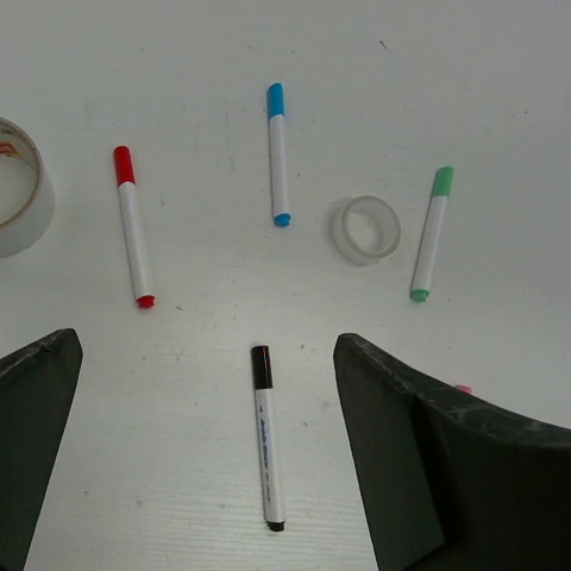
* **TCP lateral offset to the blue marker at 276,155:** 4.7 cm right
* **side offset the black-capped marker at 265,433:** 3.5 cm right
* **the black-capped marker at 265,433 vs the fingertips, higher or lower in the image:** lower
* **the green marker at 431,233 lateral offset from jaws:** 17.5 cm right
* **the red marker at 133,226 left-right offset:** 5.9 cm left
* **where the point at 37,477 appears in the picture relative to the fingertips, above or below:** below
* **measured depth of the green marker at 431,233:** 38.0 cm
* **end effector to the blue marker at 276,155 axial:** 23.4 cm
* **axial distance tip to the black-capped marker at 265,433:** 4.4 cm
